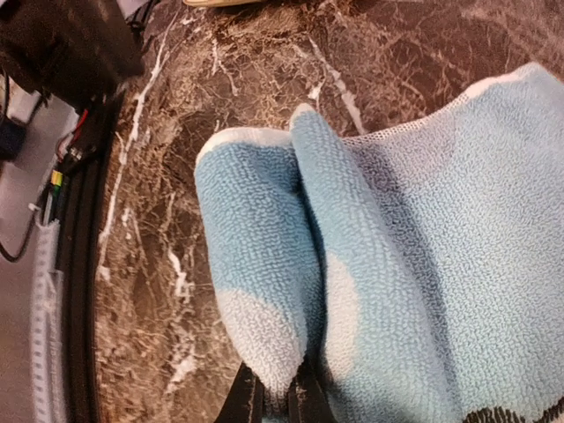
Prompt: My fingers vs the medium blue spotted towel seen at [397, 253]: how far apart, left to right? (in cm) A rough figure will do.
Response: Right 3 centimetres

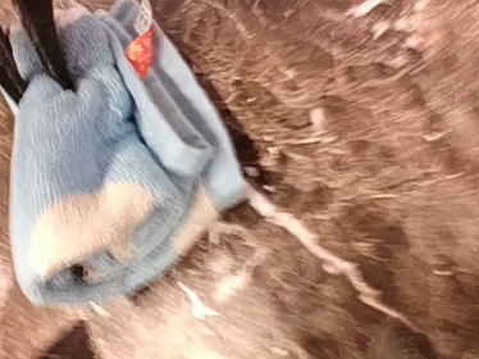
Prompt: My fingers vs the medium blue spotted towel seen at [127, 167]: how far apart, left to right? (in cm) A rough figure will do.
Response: Left 4 centimetres

